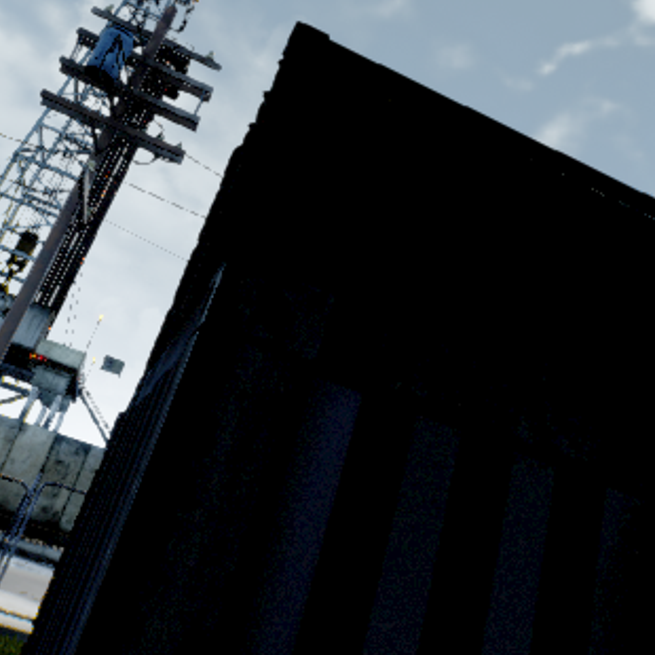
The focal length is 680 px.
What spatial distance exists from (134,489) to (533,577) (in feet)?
3.38

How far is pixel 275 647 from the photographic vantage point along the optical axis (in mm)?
1603

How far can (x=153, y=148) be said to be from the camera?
10638mm

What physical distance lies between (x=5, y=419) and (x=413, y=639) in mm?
25372

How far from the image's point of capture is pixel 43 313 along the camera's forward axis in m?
28.5

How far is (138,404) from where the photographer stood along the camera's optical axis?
344 cm

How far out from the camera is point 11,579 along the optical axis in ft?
55.1

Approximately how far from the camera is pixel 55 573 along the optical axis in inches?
239

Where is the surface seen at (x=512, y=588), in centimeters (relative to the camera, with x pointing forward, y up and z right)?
(182, -63, 46)

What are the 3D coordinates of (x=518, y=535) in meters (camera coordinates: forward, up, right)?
(1.86, -0.52, 0.49)

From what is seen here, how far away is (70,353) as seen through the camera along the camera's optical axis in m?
29.8

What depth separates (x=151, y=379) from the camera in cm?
324

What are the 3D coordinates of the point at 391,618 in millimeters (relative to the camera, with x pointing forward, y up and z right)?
(1704, -659, 147)

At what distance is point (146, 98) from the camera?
10.5 metres
